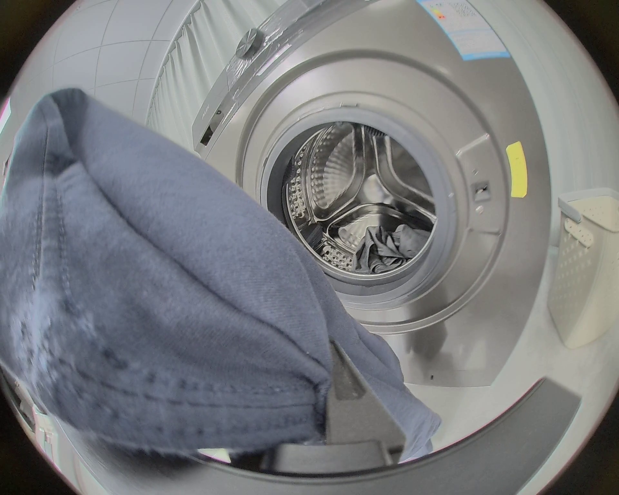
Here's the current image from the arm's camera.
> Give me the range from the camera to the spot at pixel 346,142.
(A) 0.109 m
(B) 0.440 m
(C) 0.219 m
(B)
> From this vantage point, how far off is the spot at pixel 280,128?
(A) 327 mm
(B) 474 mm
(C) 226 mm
(C)
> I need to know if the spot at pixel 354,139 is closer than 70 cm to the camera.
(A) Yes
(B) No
(A)
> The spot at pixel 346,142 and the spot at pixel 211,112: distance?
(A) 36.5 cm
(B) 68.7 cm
(A)
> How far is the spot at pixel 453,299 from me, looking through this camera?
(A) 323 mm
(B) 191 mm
(B)
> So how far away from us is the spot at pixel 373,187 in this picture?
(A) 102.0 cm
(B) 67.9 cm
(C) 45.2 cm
(C)
